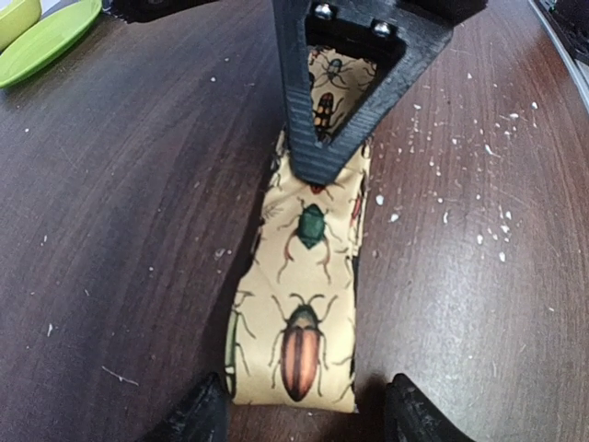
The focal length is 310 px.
the surface at (240, 197) depth (from camera): 5.1 inches
the surface at (312, 224) depth value: 3.8 inches
distance from camera to the surface at (460, 341): 4.0 inches
Euclidean the surface at (300, 186)–the surface at (208, 55): 5.3 inches
